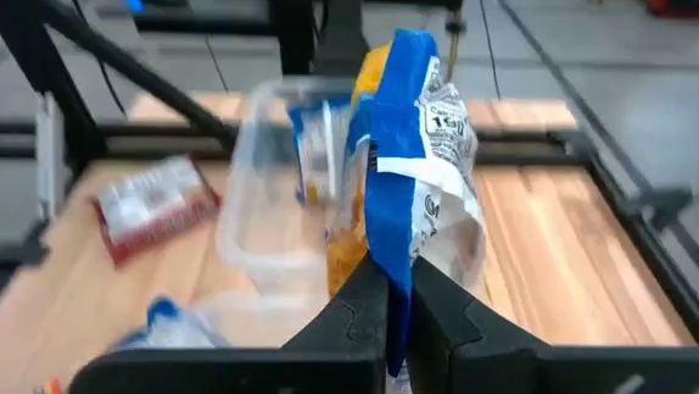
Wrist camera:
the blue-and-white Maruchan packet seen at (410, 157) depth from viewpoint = 10.3 centimeters
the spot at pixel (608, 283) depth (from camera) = 44.4 centimeters
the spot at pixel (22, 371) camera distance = 36.5 centimeters
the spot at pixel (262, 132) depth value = 41.4 centimeters
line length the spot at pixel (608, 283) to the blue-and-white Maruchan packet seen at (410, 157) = 45.6 centimeters
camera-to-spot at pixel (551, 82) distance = 251.5 centimeters
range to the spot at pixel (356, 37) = 46.4 centimeters
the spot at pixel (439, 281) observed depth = 8.3 centimeters
